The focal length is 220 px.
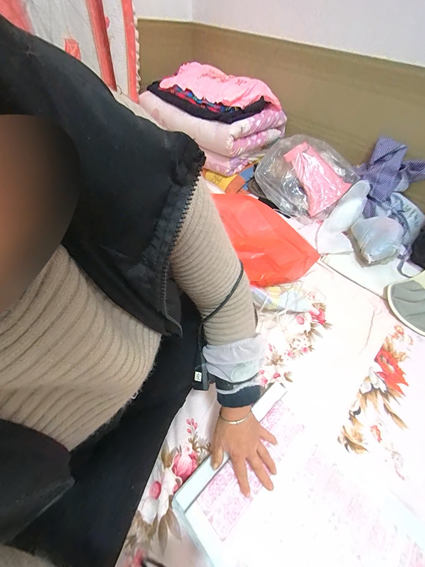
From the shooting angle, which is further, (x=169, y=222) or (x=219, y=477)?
(x=219, y=477)

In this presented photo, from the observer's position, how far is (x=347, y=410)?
532 millimetres

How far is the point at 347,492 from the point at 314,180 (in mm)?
1057

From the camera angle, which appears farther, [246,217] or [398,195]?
[398,195]

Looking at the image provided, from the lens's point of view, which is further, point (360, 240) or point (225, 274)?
point (360, 240)

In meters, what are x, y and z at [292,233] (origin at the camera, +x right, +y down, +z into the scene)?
(0.284, -0.180, 0.794)

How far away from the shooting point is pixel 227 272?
31.2 centimetres

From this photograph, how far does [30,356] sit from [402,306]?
3.010 feet

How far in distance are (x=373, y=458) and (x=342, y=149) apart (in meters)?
1.26

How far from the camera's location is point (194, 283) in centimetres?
29.7

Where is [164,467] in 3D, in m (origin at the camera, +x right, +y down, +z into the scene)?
(-0.095, 0.361, 0.437)

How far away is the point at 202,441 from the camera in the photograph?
47.1 centimetres

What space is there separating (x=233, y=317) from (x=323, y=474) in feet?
1.23

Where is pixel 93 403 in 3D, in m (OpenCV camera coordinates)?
(-0.110, 0.111, 0.205)

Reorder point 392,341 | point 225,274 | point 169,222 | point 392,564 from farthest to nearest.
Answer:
1. point 392,341
2. point 392,564
3. point 225,274
4. point 169,222

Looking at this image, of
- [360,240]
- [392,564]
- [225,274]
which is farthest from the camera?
[360,240]

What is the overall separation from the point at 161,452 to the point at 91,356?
41.8cm

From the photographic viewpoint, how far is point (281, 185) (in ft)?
3.37

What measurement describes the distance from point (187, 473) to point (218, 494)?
0.07 meters

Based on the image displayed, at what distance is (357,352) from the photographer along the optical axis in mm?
633

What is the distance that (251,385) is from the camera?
372 mm

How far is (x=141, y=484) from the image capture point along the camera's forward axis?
377 millimetres

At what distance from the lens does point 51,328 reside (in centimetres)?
14.2
